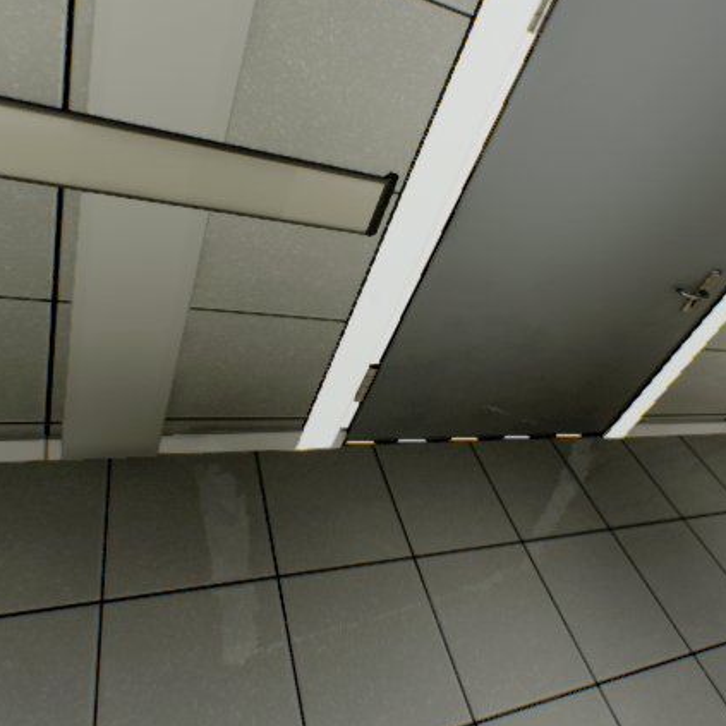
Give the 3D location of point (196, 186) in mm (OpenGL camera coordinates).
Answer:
(-403, 436, -1297)

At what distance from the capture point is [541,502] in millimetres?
2480

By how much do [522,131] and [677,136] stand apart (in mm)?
583

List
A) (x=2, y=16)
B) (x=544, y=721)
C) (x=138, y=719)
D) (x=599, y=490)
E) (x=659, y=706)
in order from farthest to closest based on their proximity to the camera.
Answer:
(x=599, y=490), (x=659, y=706), (x=544, y=721), (x=138, y=719), (x=2, y=16)

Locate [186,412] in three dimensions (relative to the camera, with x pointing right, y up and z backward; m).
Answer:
(-0.60, -0.15, -1.93)

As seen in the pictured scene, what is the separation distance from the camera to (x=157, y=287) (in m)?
1.50

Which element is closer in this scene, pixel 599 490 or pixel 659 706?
pixel 659 706

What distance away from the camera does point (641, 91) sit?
150cm

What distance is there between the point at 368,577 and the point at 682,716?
1145 mm

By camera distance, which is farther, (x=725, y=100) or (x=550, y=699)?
(x=550, y=699)

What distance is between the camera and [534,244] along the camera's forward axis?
5.95ft

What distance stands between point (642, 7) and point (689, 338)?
5.47ft

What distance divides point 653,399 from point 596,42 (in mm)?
2016

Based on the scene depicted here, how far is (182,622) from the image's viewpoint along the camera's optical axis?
1667 mm

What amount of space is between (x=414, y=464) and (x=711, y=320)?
152 centimetres

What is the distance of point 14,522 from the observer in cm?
170

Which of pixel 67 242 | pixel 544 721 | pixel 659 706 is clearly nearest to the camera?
pixel 67 242

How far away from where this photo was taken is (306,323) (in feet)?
5.90

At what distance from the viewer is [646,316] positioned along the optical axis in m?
2.31

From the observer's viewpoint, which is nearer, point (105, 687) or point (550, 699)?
point (105, 687)

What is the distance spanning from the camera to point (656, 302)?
226 centimetres

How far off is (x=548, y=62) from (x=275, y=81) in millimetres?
723

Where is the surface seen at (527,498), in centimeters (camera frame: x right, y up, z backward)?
(72, -57, -247)
